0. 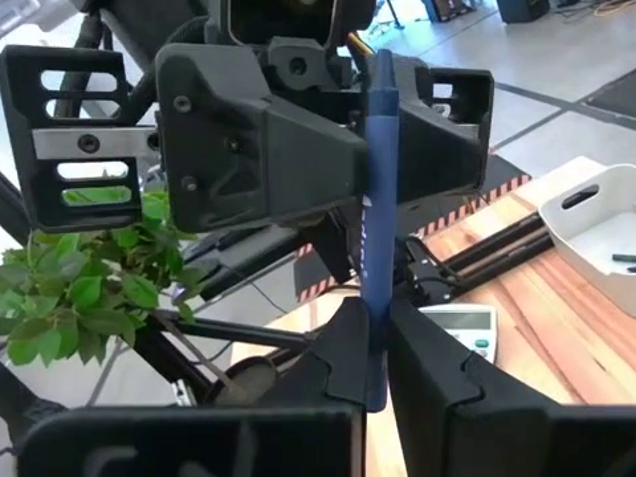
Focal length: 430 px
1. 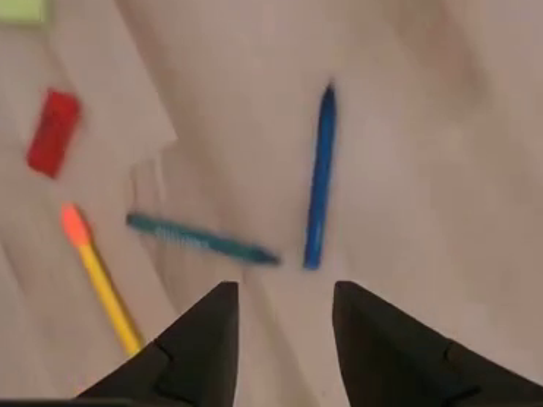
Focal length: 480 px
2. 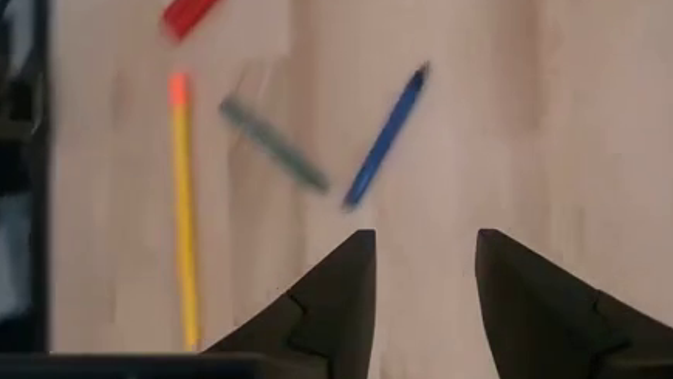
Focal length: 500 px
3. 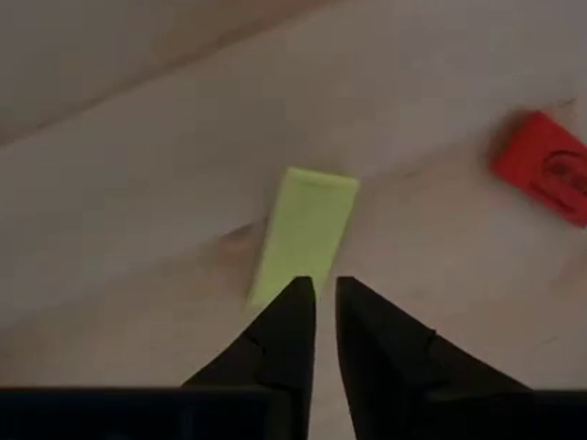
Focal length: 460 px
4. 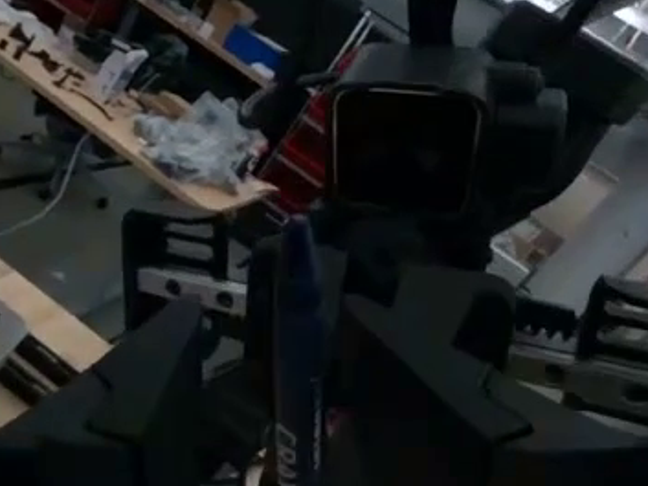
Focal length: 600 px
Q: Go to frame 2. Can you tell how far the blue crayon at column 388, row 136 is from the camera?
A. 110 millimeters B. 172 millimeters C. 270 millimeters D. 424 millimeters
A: C
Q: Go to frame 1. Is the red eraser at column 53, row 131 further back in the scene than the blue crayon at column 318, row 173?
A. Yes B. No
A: A
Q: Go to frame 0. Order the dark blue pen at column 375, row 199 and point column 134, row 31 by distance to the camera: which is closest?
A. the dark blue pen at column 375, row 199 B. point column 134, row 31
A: A
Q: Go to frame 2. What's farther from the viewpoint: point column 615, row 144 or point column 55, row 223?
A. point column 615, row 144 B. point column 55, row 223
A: B
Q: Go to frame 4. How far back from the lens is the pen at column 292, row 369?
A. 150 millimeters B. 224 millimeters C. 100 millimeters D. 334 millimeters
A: C
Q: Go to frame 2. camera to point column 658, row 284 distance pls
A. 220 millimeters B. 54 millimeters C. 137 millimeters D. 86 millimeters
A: A
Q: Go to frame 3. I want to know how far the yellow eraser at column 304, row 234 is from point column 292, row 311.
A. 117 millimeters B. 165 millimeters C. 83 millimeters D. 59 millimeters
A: D
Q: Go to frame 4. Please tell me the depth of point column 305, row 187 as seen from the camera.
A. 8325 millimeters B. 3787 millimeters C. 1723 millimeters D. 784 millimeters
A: B
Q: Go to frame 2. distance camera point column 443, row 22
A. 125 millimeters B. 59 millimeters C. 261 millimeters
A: C
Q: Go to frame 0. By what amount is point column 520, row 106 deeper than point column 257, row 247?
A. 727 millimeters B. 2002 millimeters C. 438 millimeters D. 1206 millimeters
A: B
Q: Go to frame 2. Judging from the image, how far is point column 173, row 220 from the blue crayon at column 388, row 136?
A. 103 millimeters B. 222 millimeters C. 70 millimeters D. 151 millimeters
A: D
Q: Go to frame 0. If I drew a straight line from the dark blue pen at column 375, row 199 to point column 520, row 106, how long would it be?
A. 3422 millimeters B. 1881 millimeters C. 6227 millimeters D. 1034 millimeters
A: A
